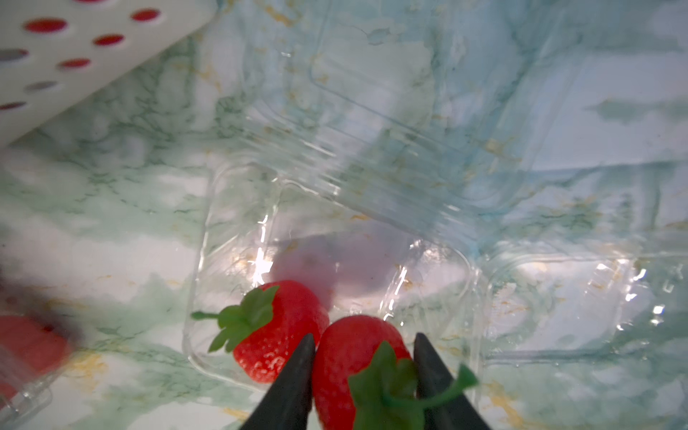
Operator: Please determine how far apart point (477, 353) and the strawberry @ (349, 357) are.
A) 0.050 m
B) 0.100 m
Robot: B
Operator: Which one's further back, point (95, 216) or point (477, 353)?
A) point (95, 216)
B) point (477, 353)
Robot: B
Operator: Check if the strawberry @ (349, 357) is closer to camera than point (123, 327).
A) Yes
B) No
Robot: A
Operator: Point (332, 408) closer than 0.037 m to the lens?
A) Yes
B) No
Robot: B
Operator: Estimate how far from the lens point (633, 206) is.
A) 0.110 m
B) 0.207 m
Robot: A
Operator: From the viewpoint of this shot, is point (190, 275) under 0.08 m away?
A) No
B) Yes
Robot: A
